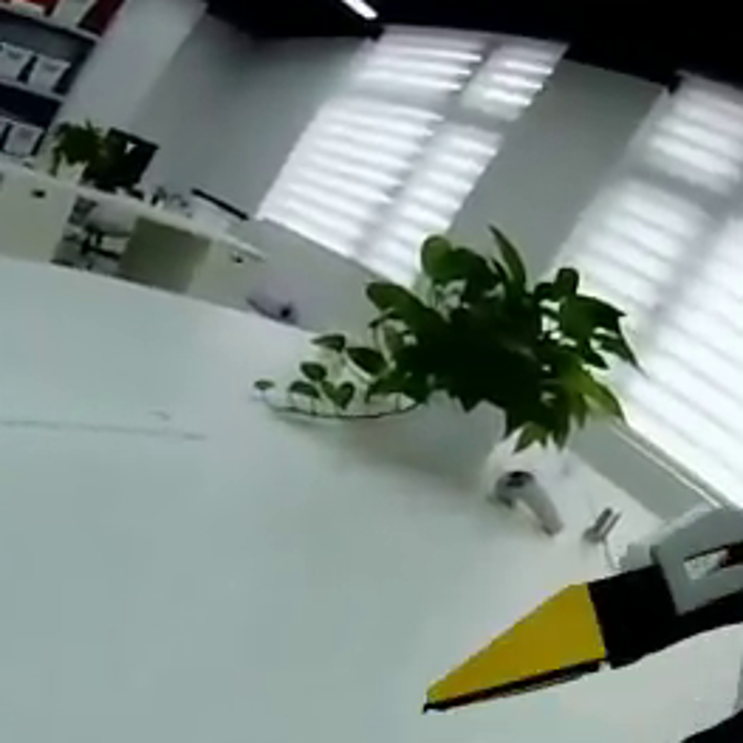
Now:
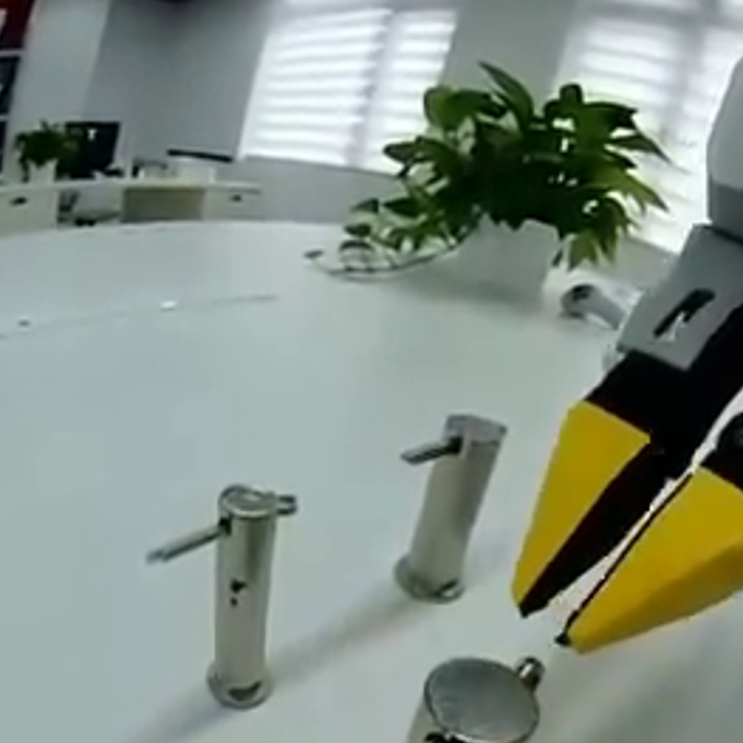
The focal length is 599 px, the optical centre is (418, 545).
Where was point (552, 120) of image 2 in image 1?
[541, 299]
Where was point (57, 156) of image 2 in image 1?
[89, 160]
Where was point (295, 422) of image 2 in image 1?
[160, 633]
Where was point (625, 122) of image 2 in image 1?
[610, 324]
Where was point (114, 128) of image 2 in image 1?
[151, 150]
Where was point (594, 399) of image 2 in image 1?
moved
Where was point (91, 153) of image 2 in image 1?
[122, 168]
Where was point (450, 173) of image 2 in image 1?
[420, 336]
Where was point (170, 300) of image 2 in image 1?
[102, 415]
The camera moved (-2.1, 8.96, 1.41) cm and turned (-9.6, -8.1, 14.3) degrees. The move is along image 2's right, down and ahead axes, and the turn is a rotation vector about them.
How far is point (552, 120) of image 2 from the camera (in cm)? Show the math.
Same point in image 1: (541, 299)
Lens distortion: too large to triangulate
Estimated depth ≈ 69.6 cm
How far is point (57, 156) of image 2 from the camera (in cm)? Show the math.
Same point in image 1: (89, 160)
Lens distortion: too large to triangulate
Estimated depth ≈ 213.4 cm
